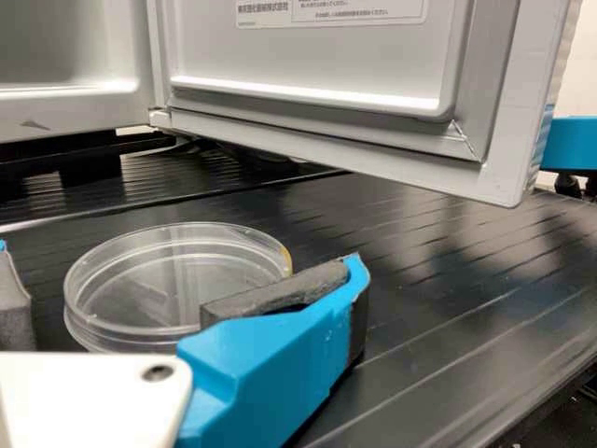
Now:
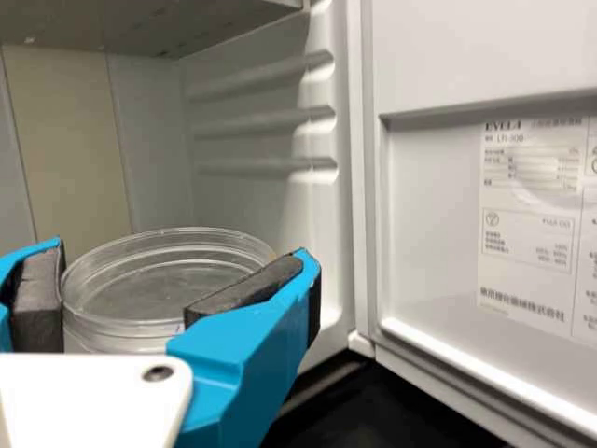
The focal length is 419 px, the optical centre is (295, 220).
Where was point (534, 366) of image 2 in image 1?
[271, 65]
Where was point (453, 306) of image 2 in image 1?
[222, 37]
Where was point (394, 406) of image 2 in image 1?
[188, 167]
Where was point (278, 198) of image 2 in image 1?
out of view
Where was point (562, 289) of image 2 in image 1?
out of view
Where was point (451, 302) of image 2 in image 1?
[221, 34]
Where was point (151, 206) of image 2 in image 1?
out of view
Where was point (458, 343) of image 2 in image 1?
[226, 74]
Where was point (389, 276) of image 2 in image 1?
[177, 31]
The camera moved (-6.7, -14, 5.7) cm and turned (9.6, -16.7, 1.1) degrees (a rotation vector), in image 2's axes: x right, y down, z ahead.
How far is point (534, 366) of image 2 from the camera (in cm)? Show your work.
Match in image 1: (271, 65)
Lens distortion: small
Without the rotation = (271, 65) rotated by (-9.6, 16.7, -1.1) degrees = (391, 138)
Shift in y = 138 - 366 = -228 px
Pixels from centre = 138 - 220 = -82 px
Depth = (focal length · move down - pixels from centre · move ahead) / shift = (419 · (-14) - (-82) · 5.7) / (-228) = (-5866 - (-467.4)) / (-228) = -5398.6 / (-228) = 23.7 cm
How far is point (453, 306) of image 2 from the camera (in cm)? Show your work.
Match in image 1: (222, 37)
Lens distortion: small
Without the rotation = (222, 37) rotated by (-9.6, 16.7, -1.1) degrees = (343, 117)
Shift in y = 117 - 306 = -189 px
Pixels from centre = 117 - 220 = -103 px
Depth = (focal length · move down - pixels from centre · move ahead) / shift = (419 · (-14) - (-103) · 5.7) / (-189) = (-5866 - (-587.1)) / (-189) = -5278.9 / (-189) = 27.9 cm
